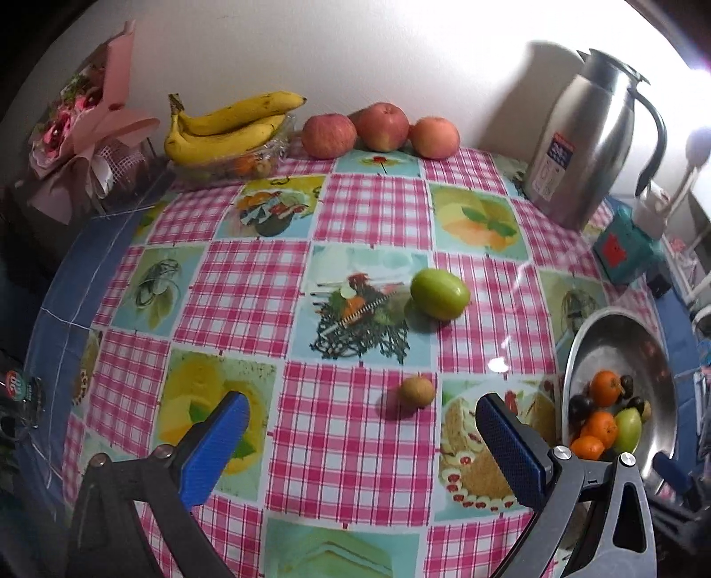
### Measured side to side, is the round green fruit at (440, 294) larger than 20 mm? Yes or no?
Yes

